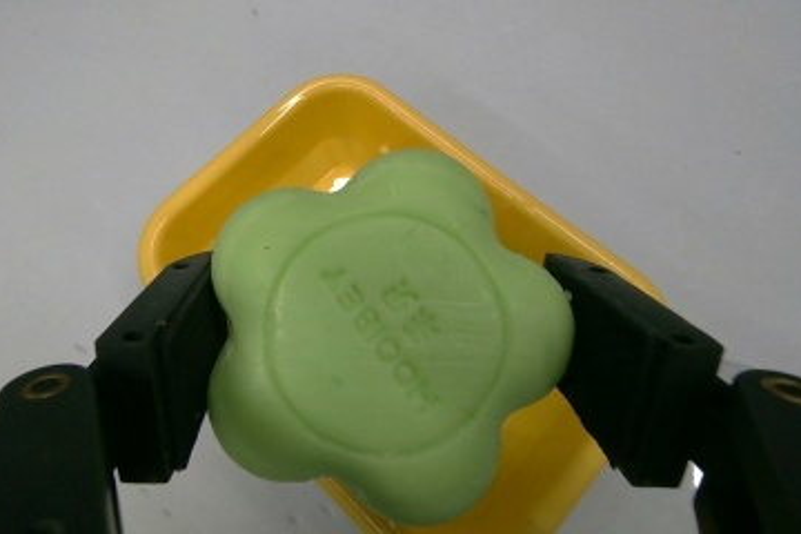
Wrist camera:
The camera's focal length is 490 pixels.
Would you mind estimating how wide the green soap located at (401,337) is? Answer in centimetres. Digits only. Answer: 5.6
